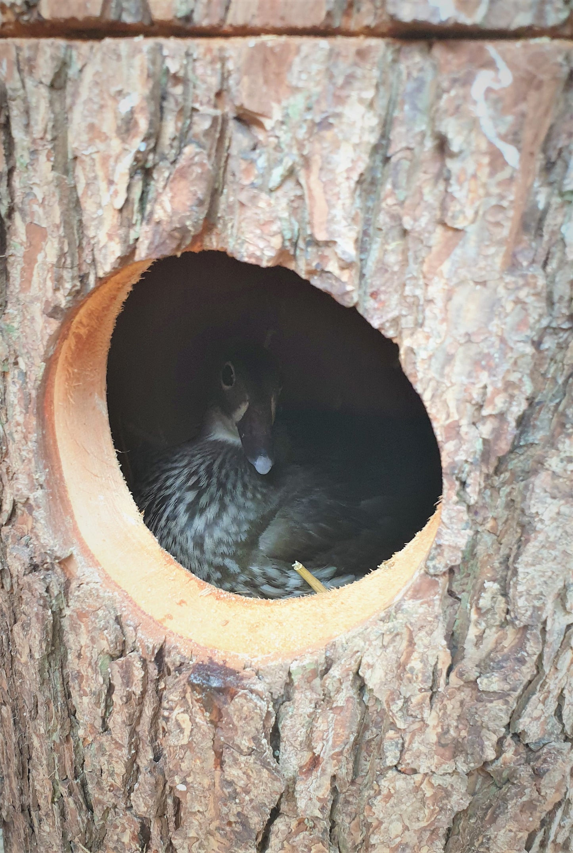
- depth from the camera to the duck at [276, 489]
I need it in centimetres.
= 36.2
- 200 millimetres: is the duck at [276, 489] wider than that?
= no
